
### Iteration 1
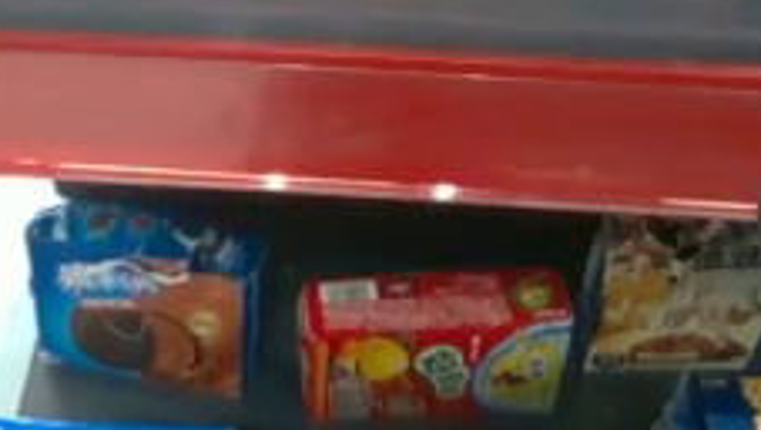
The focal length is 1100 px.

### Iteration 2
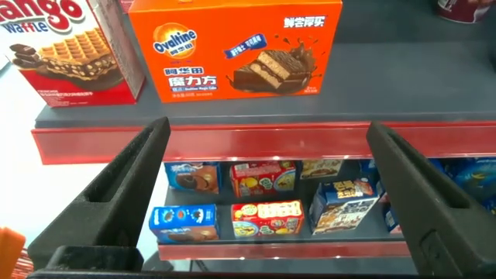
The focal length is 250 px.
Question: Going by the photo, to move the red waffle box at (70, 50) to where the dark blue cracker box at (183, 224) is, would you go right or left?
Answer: Right

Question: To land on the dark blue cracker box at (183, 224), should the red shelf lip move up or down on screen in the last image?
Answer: Down

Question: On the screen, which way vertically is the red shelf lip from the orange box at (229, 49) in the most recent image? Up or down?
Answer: Down

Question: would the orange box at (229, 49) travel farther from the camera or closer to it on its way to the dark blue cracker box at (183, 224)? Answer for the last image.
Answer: Farther

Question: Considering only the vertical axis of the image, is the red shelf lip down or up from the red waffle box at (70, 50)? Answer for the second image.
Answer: Down

